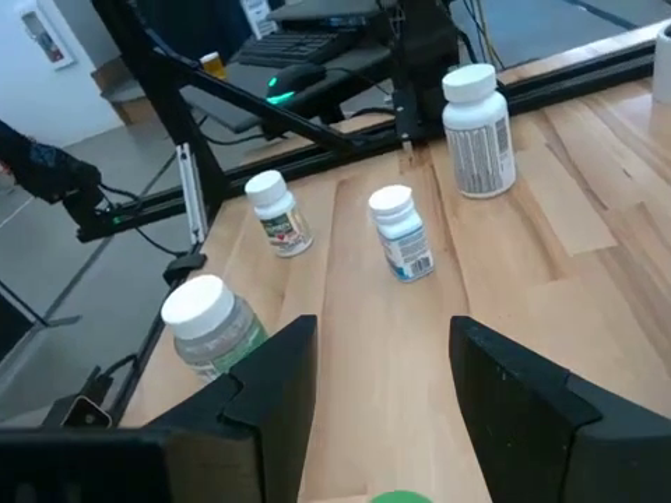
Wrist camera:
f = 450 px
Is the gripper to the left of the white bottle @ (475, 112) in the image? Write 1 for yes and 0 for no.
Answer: 1
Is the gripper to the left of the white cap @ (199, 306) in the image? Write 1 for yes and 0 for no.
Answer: 0
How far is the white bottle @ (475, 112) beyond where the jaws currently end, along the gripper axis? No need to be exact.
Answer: About 37 centimeters
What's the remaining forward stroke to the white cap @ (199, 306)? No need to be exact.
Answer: About 19 centimeters
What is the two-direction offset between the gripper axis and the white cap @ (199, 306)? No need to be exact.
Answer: 11 centimeters left and 9 centimeters down
